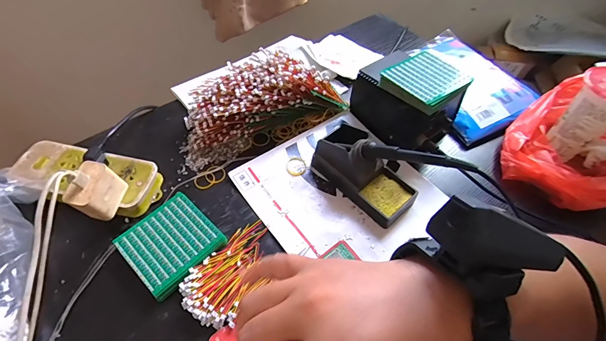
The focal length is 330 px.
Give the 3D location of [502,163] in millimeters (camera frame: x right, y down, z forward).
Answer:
(314, -11, 511)

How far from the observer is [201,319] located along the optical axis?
357 mm

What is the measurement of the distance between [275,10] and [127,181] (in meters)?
0.556

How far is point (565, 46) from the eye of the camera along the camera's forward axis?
0.907 meters

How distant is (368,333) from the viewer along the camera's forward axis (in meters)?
0.165

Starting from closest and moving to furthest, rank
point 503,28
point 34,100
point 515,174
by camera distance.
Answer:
1. point 515,174
2. point 34,100
3. point 503,28

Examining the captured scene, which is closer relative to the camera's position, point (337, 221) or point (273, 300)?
point (273, 300)

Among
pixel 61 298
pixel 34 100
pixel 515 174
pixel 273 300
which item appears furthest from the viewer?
pixel 34 100

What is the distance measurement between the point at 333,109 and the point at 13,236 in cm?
47.1

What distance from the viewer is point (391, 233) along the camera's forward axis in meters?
0.449

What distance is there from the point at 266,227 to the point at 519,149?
0.413 m

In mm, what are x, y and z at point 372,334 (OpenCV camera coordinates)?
(35, 83, 165)

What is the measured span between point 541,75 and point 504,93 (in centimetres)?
66.3

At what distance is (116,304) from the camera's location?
38.1 cm

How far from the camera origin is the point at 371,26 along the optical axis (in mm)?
754

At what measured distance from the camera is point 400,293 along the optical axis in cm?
18.4

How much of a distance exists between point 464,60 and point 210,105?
51.0 centimetres

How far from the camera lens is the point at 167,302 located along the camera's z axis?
14.87 inches

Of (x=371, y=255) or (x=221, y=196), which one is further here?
(x=221, y=196)

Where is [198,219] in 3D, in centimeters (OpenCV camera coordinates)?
(-13.6, 6.3, 42.3)

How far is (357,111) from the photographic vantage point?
579 millimetres

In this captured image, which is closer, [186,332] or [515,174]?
[186,332]

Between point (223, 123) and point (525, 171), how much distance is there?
46.0cm
